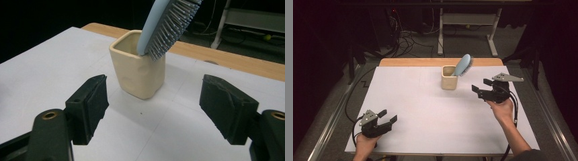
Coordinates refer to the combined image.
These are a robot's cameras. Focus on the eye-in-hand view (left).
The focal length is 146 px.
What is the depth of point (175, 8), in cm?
15.1
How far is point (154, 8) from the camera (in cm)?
15.3
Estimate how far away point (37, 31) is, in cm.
97.9
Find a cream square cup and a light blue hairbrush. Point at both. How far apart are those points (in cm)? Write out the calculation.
Cream square cup: at (138, 69), depth ≈ 23.4 cm
Light blue hairbrush: at (168, 25), depth ≈ 16.0 cm
Offset across the image ≈ 5.4 cm
Depth offset = 23.4 − 16.0 = 7.4 cm
Distance = √(offset across the image² + depth offset²) = √(5.4² + 7.4²) = 9.2 cm
